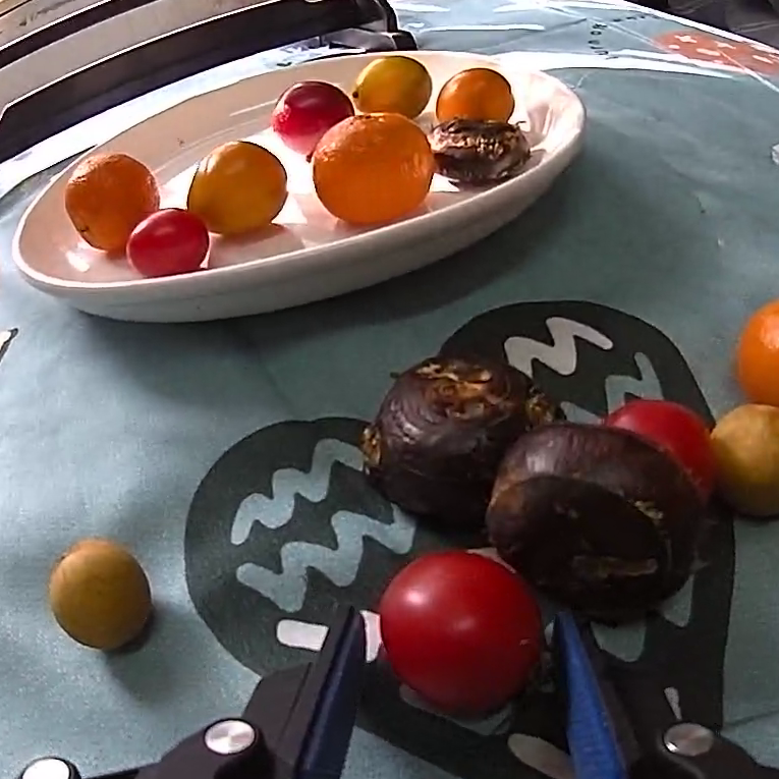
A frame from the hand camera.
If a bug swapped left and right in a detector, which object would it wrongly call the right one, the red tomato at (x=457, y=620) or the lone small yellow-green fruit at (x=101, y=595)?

The lone small yellow-green fruit

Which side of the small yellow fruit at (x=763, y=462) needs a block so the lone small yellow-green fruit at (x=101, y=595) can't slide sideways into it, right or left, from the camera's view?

Left

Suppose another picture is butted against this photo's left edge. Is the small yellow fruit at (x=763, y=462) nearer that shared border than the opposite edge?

No

